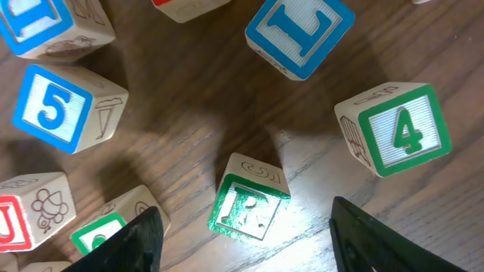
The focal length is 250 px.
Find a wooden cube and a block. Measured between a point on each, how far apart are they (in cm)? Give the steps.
Wooden cube: at (296, 29), depth: about 9.0 cm
Block: at (71, 103), depth: about 10.2 cm
Offset in the image plane: about 9.5 cm
Depth offset = 10.2 - 9.0 = 1.2 cm
Straight-line distance = sqrt(offset in the image plane^2 + depth offset^2) = sqrt(9.5^2 + 1.2^2) = 9.6 cm
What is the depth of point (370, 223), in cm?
7.2
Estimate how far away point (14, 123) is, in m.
0.105
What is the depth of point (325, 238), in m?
0.141
